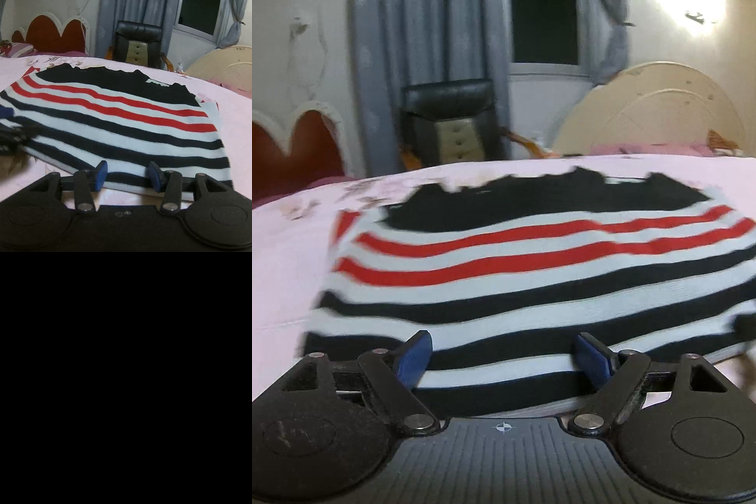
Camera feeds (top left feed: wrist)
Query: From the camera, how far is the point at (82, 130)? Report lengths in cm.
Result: Maybe 17.6 cm.
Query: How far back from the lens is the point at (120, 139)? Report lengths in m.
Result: Around 0.177 m.
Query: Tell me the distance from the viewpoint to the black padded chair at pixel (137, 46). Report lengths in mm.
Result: Around 1177 mm.
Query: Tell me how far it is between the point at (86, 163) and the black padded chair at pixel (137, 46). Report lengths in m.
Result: Just about 1.293 m.
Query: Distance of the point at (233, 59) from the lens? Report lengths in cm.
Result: Somewhere near 118.0 cm.
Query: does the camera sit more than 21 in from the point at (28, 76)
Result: no
